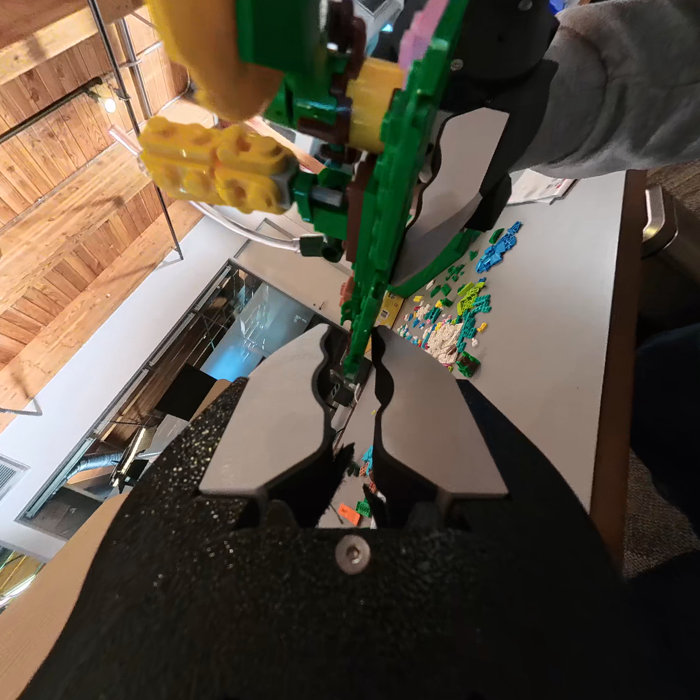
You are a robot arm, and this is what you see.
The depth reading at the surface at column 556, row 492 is 0.06 metres.
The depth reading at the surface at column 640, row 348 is 0.38 metres.
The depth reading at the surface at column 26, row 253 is 2.43 metres.
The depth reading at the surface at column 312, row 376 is 0.10 metres.
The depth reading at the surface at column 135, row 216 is 3.67 metres.
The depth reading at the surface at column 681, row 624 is 0.23 metres.
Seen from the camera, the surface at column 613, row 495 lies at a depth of 0.19 metres.
